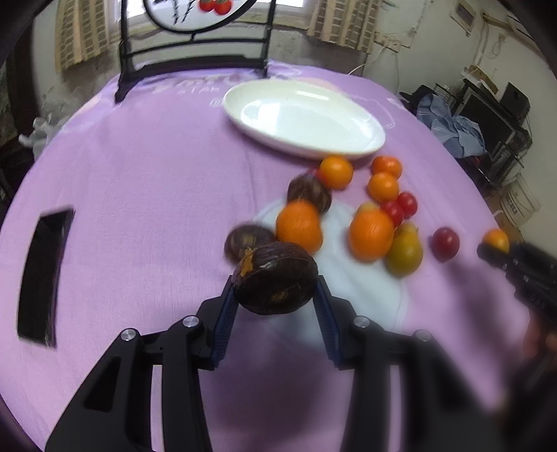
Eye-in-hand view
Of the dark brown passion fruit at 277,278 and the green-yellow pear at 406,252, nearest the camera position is the dark brown passion fruit.
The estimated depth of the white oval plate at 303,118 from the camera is 31.3 centimeters.
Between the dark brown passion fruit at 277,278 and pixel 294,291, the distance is 1.3 centimeters.
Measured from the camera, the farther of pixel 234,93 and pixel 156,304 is pixel 234,93.
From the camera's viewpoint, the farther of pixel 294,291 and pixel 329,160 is pixel 329,160.
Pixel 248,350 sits 13.2 centimeters from the camera.
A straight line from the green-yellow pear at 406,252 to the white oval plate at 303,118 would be 25.9 centimeters long.
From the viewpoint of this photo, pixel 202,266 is 16.2 centimeters away.
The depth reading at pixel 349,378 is 12.6 centimeters.
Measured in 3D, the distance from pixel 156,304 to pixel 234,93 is 31.8 centimeters.
